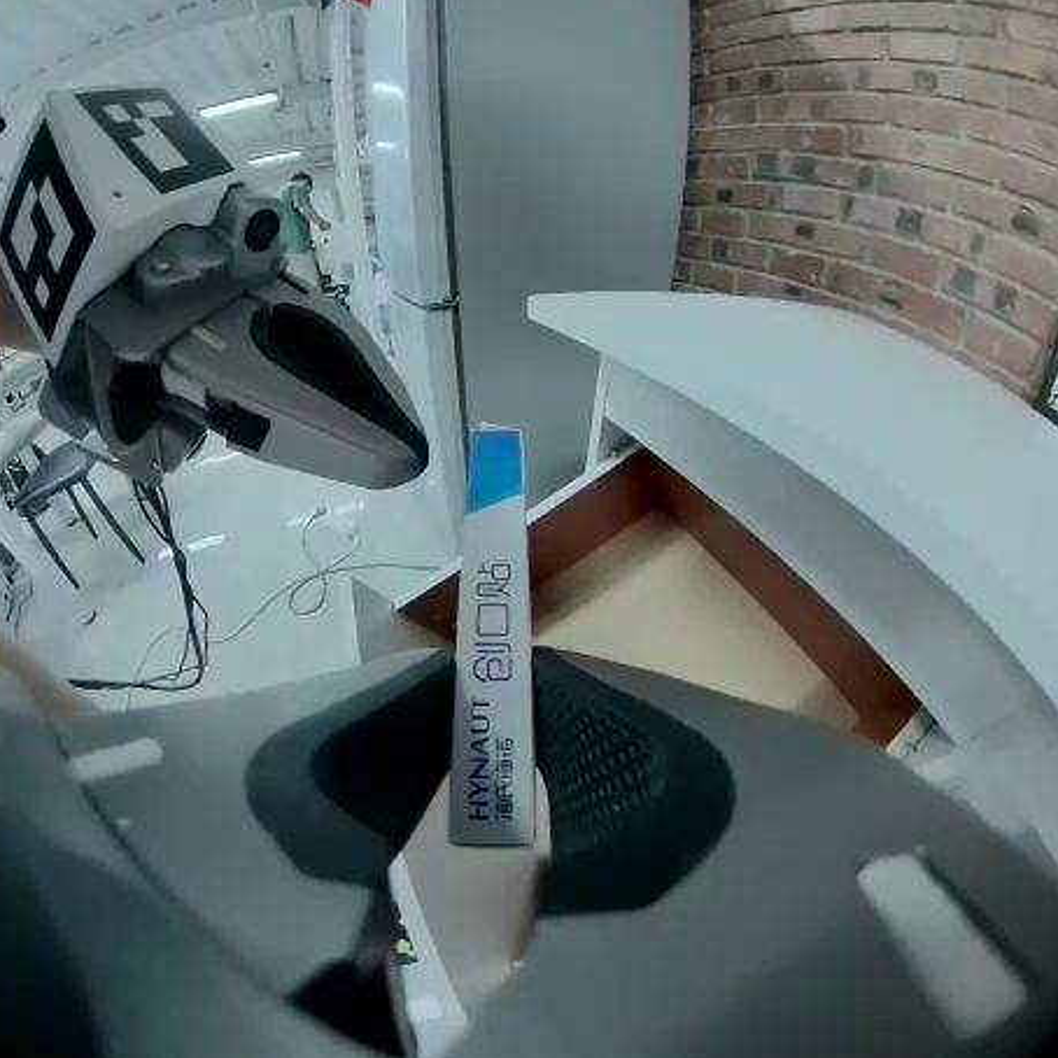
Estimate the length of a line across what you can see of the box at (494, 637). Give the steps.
Actual size ~ 2.3 cm
Opposite edges: (457, 636), (530, 638)
Size in pixels = sqrt((530 - 457)**2 + (638 - 636)**2) = 73 px
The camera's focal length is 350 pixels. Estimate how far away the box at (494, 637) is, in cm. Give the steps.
Distance = focal length * actual size / size in pixels = 350 * 2.3 / 73 = 11.0 cm
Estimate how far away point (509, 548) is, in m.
0.121
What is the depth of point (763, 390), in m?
0.101
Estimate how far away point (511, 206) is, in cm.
47.3
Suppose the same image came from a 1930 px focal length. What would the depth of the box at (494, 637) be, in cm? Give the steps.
Distance = focal length * actual size / size in pixels = 1930 * 2.3 / 73 = 60.8 cm
